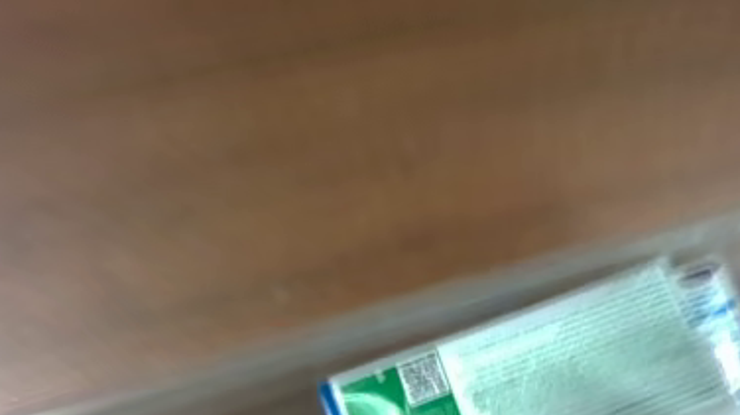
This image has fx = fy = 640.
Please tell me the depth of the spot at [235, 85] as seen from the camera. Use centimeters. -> around 30.9 centimeters
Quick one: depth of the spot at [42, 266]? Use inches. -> around 11.0 inches
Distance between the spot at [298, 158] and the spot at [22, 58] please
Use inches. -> around 5.2 inches
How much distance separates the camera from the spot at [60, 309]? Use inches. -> around 10.8 inches
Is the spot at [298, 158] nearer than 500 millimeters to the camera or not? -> yep
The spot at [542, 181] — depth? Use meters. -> around 0.294 meters
